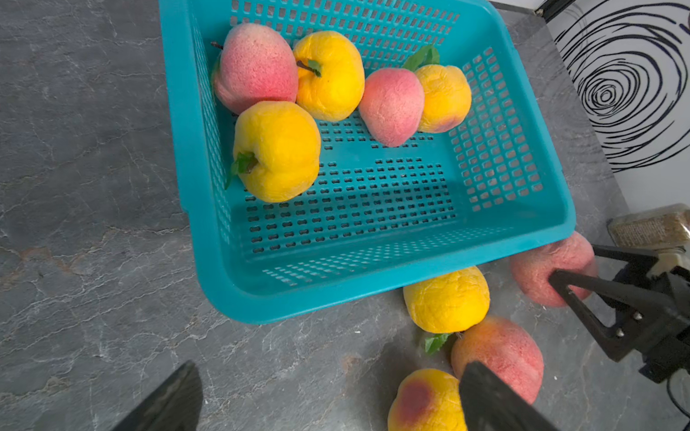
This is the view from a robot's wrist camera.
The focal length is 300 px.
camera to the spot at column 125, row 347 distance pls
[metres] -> around 0.213 metres
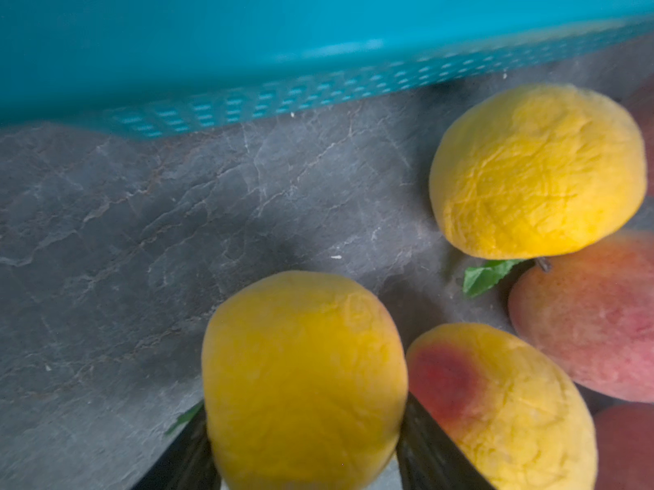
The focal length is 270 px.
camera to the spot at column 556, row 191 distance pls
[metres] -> around 0.102 metres
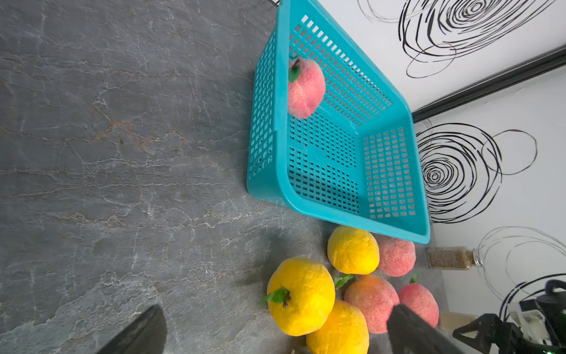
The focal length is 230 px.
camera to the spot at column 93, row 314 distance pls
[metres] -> around 0.173 metres
